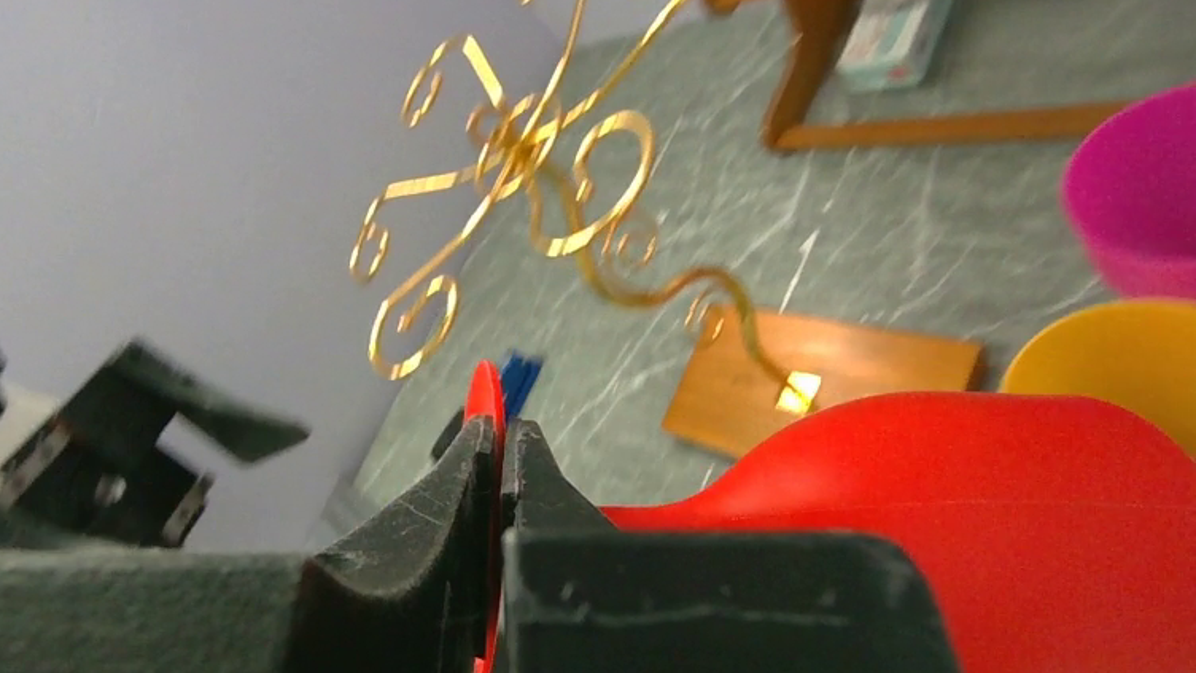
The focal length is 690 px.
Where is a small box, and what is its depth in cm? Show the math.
Location: (907, 0)
Edges: (861, 9), (937, 38)
Apparent size = sqrt((937 - 861)^2 + (38 - 9)^2) = 81 px
Physical size ≈ 6.5 cm
Depth = focal length * physical size / apparent size = 690 * 6.5 / 81 = 55.4 cm
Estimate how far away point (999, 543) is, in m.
0.149
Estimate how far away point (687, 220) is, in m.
0.690
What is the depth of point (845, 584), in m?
0.032
